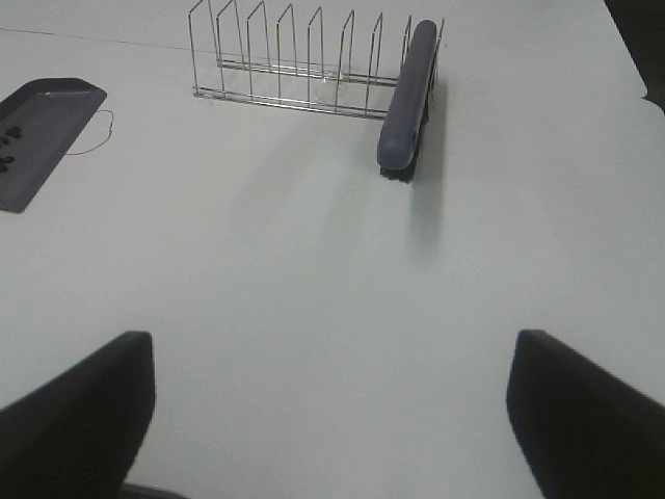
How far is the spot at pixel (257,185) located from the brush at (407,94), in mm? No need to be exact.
187 millimeters

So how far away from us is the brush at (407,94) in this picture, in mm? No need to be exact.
465 millimeters

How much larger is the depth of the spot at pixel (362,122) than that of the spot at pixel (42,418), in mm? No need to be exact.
561 millimeters

